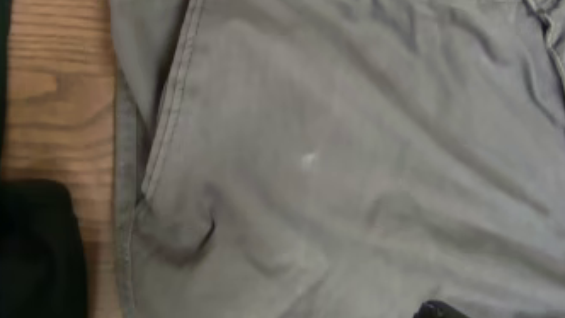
Can you measure point (477, 276) to point (559, 233)? Answer in mm.
49
Which one is less deep in the scene, point (165, 147) or point (494, 211)?
point (165, 147)
camera-to-point (559, 233) minus camera-to-point (118, 240)? Answer in mm.
43
What is the true 3D distance from point (39, 271) to point (165, 147)? Answer in mm.
81
From where this photo was taken, how far away is point (39, 271)? Answer in mm.
241
